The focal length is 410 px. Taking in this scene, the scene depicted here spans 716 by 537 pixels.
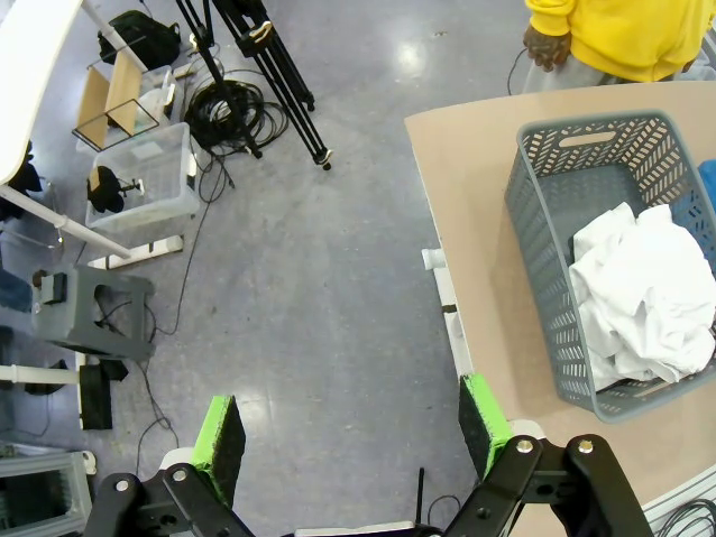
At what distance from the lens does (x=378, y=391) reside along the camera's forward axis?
1.29 m

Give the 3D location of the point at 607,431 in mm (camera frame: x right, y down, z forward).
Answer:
(305, 197, 402)

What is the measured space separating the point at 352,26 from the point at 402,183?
2.964 feet

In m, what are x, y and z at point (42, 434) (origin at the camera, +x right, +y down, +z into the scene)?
(-1.582, 0.825, 1.462)

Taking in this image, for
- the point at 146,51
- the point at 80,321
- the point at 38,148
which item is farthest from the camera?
the point at 38,148

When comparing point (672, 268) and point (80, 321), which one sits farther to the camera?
point (80, 321)

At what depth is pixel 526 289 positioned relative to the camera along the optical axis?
457 mm

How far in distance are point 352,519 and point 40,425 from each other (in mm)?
1598

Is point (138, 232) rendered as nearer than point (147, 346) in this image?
No

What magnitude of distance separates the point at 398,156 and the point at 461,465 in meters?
1.12

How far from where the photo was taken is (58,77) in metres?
2.14

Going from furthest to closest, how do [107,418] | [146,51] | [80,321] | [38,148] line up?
[38,148], [146,51], [107,418], [80,321]

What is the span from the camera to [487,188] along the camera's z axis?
1.624 ft

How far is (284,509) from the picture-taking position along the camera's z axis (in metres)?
1.24

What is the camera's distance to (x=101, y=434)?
1411 mm

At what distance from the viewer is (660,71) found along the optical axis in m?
0.60

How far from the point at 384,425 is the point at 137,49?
6.438 feet

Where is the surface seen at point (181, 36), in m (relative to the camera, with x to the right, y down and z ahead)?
(-1.002, -1.324, 1.895)

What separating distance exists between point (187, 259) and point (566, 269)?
4.830 feet

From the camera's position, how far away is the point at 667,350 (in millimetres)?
299

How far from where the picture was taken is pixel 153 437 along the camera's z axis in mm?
1373

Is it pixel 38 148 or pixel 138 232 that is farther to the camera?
pixel 38 148

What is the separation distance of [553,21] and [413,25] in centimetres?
126.0
